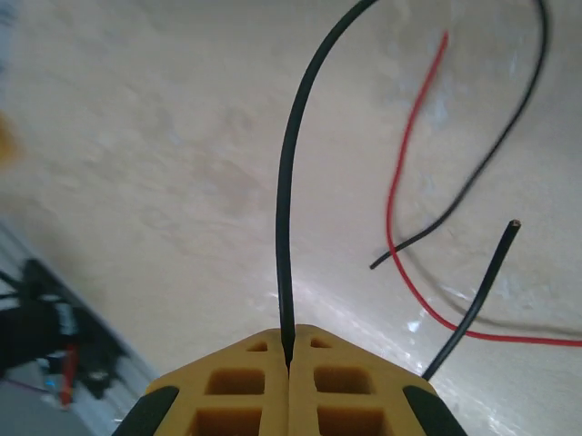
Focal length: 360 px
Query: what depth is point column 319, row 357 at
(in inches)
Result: Roughly 3.0 in.
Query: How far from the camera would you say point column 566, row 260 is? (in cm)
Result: Roughly 18.4 cm.
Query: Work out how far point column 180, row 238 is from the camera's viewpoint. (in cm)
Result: Roughly 32.2 cm.
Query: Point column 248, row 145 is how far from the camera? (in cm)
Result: Roughly 28.1 cm.
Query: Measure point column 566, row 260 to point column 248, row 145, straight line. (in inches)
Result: Roughly 8.5 in.
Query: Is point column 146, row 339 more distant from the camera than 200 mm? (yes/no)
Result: Yes.
